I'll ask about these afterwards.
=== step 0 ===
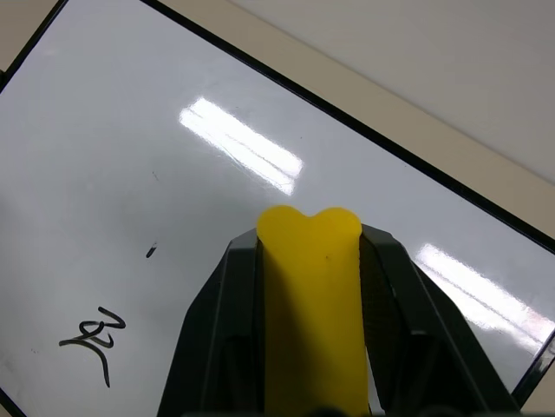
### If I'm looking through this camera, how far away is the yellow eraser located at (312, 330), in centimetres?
About 8.2 cm

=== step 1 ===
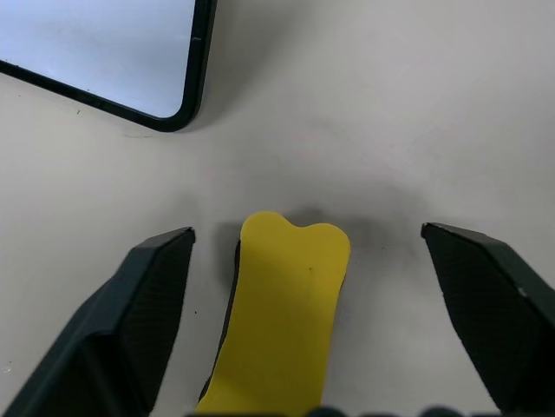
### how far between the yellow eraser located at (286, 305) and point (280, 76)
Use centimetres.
About 7.6 cm

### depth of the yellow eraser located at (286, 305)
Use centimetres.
About 9.7 cm

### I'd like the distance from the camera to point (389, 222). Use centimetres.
About 11.9 cm

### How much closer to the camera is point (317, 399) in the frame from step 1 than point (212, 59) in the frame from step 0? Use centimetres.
6.9 cm

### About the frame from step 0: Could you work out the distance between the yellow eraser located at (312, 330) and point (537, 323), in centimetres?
About 9.8 cm

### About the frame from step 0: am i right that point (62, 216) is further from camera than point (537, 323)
Yes

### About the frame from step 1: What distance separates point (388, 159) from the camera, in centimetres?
About 11.9 cm

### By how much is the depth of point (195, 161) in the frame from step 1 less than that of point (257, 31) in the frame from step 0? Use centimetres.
3.9 cm

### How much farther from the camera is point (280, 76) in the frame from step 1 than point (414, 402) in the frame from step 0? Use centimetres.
5.1 cm

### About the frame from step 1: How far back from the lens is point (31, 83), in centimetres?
About 12.3 cm

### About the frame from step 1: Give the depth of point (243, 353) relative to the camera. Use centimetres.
About 9.3 cm

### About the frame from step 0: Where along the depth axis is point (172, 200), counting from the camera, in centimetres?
About 15.8 cm

